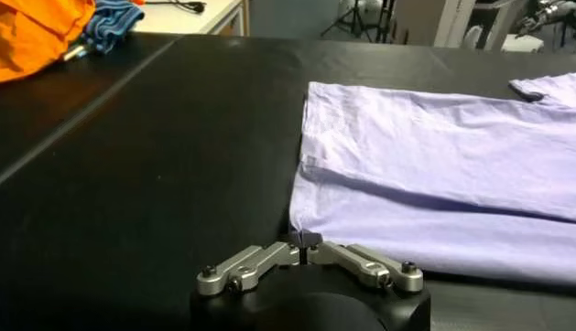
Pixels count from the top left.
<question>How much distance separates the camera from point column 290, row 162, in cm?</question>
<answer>32.5 centimetres</answer>
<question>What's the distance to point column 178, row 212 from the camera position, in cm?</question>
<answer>26.8 centimetres</answer>
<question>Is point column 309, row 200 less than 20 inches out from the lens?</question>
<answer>Yes</answer>
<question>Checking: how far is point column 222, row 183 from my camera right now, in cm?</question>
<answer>29.8 centimetres</answer>
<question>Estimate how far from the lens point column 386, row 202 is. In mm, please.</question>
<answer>278 millimetres</answer>
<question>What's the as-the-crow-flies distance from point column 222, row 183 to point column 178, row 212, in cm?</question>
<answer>5.1 centimetres</answer>
